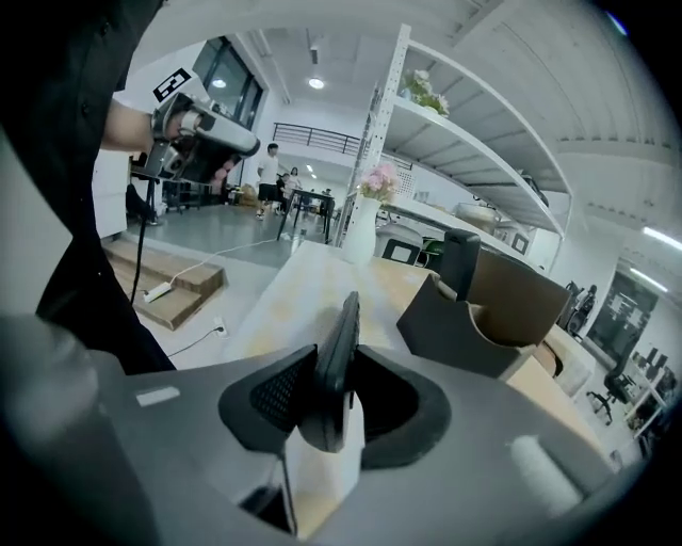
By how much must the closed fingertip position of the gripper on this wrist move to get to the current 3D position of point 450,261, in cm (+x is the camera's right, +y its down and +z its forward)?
(14.4, -6.0, 6.5)

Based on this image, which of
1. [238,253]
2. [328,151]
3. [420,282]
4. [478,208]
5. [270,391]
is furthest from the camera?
[328,151]

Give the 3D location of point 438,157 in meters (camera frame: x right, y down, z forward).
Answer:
(0.696, -0.755, 0.867)

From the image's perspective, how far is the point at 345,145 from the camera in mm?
5336

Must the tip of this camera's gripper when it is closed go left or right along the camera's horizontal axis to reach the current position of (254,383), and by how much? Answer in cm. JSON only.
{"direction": "left", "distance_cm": 2.9}

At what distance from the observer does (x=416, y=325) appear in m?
0.212

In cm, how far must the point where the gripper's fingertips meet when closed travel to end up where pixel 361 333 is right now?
12.8

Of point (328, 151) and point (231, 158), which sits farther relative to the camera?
point (328, 151)

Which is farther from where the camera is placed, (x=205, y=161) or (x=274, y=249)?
(x=274, y=249)

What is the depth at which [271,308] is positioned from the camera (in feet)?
0.714

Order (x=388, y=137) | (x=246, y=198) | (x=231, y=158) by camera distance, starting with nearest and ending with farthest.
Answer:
(x=231, y=158)
(x=388, y=137)
(x=246, y=198)

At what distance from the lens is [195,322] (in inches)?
35.48

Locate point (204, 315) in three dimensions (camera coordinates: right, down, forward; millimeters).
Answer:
(-1001, 358, 993)

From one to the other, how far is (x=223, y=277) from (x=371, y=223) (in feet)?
4.863

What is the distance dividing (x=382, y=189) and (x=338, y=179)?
6.248 metres

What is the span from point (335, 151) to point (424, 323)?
6.891 metres

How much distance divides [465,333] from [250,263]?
4.985 ft

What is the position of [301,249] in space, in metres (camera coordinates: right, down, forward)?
(-0.117, -0.062, 0.520)

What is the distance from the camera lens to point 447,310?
0.171 metres

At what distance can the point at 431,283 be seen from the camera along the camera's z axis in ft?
0.697

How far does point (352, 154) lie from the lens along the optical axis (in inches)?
214.88

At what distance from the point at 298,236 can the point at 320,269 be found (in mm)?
2332

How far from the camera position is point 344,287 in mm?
344

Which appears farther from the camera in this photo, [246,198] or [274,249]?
[246,198]

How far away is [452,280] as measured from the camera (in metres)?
0.173

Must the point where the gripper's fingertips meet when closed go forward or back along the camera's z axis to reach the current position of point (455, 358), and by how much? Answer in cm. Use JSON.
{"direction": "forward", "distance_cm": 3.0}

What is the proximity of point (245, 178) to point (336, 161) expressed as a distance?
11.350 feet
